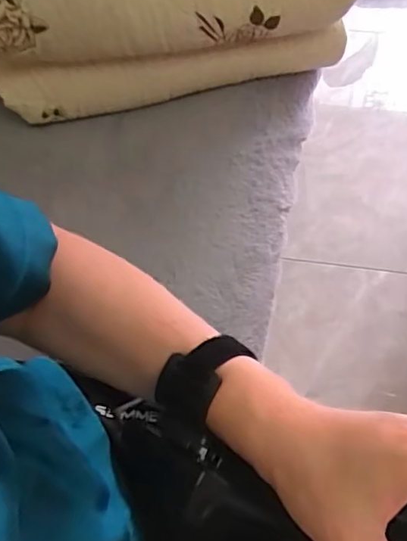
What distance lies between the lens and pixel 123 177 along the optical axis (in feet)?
2.394

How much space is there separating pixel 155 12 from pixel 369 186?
69.2 cm

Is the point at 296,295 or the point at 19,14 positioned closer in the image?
the point at 19,14

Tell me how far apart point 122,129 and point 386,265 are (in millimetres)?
588

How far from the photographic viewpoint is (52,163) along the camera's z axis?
0.763 m

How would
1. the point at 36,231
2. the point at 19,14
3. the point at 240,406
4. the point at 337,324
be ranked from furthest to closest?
the point at 337,324 → the point at 19,14 → the point at 36,231 → the point at 240,406

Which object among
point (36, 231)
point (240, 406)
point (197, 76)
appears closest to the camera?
point (240, 406)

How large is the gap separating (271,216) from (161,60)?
10.79 inches

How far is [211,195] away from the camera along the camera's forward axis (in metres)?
0.702

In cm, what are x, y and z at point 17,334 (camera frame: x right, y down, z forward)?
(-12.6, 4.2, 38.8)

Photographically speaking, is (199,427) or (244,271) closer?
(199,427)

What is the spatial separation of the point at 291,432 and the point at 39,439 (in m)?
0.192

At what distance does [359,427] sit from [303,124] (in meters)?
0.622

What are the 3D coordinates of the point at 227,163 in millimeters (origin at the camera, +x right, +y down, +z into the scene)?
(33, -147, 728)

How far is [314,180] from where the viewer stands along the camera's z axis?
118.8 centimetres

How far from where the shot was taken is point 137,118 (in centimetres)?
78.6

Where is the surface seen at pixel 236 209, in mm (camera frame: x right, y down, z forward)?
(43, -79, 686)

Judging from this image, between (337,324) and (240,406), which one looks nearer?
(240,406)

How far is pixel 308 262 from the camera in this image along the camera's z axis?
1.073 m

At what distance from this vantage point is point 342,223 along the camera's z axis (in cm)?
112.0

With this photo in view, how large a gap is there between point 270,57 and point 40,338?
22.20 inches

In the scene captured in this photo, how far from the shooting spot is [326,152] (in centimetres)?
122.2

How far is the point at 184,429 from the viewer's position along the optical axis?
0.322 m
